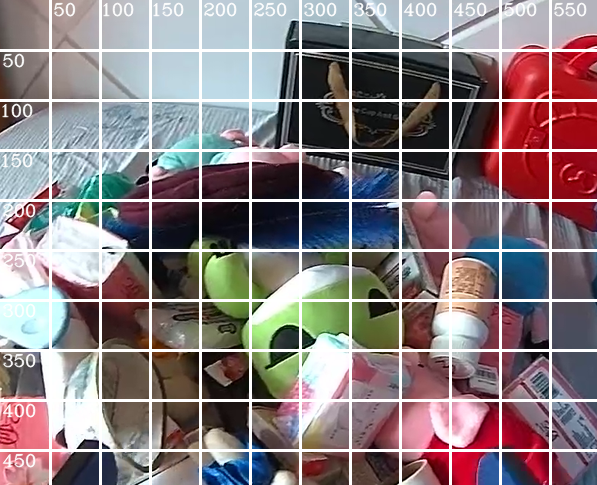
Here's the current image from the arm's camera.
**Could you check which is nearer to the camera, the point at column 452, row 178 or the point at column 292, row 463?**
The point at column 292, row 463

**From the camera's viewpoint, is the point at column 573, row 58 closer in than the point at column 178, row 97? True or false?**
True

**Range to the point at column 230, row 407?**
38.3 centimeters

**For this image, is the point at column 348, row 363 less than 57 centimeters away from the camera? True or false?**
True

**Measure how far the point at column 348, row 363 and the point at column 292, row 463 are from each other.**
8.2 centimeters

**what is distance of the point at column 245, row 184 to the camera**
36.4 centimeters

